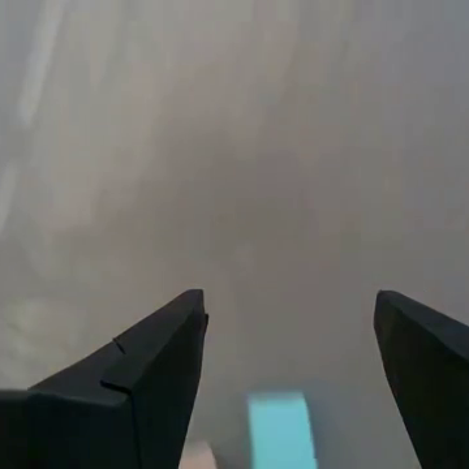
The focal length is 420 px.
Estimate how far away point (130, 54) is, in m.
0.17
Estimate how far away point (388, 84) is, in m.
0.19
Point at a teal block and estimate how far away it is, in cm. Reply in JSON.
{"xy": [278, 427], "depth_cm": 20.9}
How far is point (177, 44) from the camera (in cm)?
17.5
